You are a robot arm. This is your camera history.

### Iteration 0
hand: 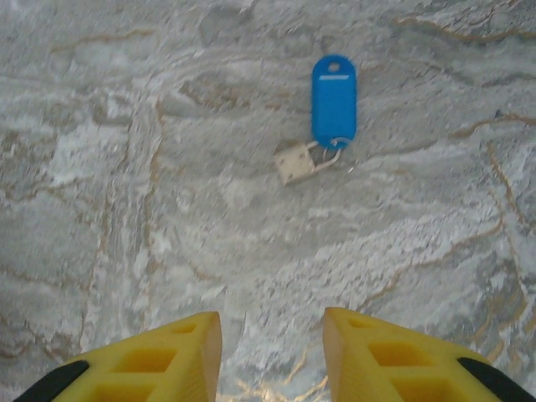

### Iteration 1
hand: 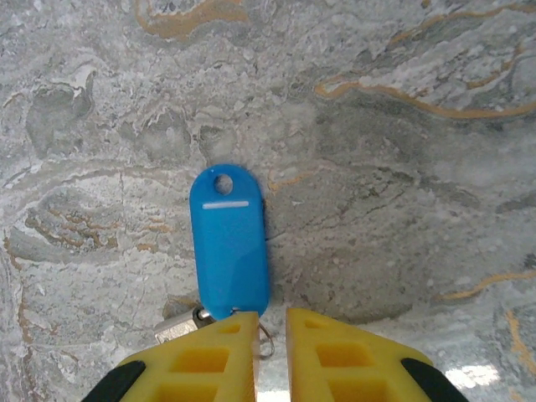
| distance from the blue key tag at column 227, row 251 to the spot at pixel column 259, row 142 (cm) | 3 |
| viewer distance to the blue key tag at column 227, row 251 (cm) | 10 |
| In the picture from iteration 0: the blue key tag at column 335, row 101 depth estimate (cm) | 16 |
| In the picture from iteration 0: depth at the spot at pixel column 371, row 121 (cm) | 17 |
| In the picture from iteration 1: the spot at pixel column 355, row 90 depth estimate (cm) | 8 |
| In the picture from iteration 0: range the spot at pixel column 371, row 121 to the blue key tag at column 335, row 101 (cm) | 2 |
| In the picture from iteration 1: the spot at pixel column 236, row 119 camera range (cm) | 9 |
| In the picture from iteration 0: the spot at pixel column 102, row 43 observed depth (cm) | 19 |
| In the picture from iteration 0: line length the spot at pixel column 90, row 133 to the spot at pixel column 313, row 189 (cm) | 13 |
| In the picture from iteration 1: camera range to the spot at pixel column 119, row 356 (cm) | 12 |
